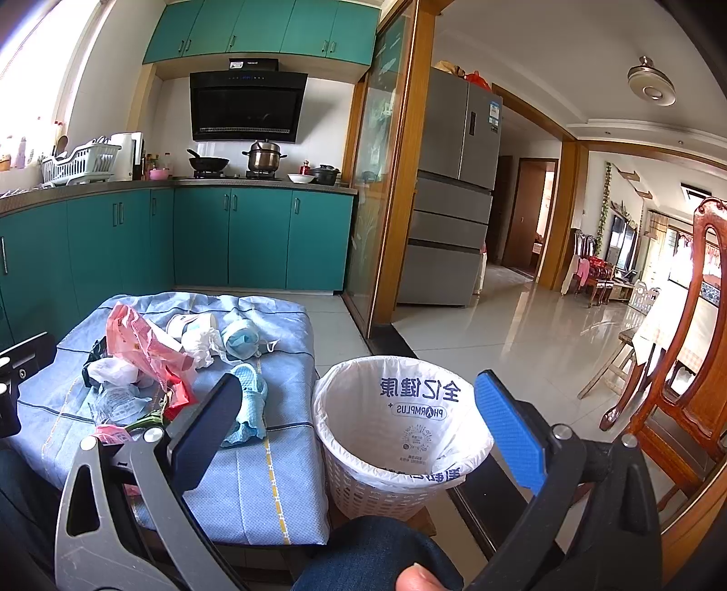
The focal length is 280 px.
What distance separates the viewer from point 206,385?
346mm

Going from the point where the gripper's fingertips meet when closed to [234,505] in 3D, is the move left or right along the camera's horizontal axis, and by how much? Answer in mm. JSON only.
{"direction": "left", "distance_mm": 122}

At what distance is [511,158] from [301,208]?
4283 millimetres

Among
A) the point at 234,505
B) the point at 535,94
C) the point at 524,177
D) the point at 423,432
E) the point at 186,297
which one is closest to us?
the point at 234,505

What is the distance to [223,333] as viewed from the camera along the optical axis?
0.422 meters

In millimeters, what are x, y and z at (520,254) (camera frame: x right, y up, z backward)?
(2974, 756, -4561)

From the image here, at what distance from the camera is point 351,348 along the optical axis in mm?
1481

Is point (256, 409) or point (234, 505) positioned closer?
point (234, 505)

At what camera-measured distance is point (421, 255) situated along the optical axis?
6.540 ft

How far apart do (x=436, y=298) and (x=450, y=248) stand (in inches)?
16.00

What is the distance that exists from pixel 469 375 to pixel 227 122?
2.484 metres

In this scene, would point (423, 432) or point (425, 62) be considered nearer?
point (423, 432)

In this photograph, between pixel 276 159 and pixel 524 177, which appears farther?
pixel 524 177

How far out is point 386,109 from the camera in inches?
55.96

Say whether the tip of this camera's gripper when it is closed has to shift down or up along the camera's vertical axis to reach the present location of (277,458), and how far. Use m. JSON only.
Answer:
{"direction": "down", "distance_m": 0.146}

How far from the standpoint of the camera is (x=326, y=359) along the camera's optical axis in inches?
52.89

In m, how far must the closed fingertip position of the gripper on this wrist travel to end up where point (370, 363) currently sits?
0.396

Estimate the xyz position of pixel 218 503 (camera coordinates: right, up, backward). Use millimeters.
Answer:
(-138, -203, -189)

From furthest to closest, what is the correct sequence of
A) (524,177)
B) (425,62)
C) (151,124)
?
(524,177) → (151,124) → (425,62)

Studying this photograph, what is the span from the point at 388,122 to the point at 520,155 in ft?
12.953

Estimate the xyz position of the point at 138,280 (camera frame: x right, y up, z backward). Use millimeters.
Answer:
(-1203, 78, -1172)

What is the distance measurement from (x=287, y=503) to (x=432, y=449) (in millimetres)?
358

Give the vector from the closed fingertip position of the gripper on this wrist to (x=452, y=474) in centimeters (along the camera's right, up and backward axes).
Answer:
(11.2, -18.1, -14.7)

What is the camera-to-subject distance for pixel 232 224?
173.4 cm

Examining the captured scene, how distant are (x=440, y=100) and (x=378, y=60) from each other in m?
0.567

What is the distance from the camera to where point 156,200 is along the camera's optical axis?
1.272 metres

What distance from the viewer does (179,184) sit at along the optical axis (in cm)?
151.0
